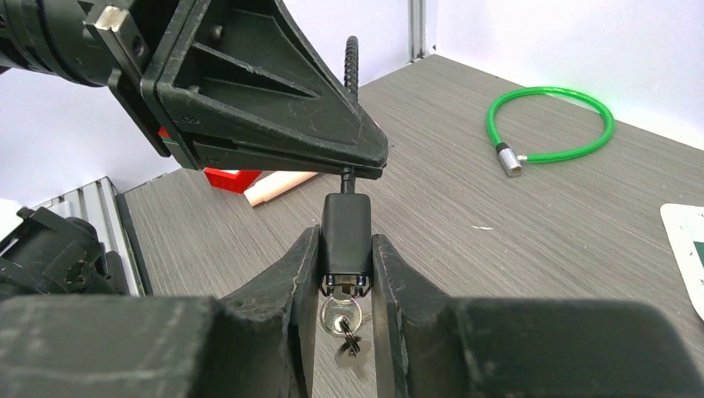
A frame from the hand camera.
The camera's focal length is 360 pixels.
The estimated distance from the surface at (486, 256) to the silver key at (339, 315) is 332 mm.
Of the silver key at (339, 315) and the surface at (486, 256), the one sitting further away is the surface at (486, 256).
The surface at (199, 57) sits 124 mm from the camera.
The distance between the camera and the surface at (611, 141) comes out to 531 mm.
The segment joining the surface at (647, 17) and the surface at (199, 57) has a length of 627 mm.
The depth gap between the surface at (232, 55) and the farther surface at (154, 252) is 351 mm.
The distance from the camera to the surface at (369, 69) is 845 mm.
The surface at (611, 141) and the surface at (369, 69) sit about 519 mm from each other.
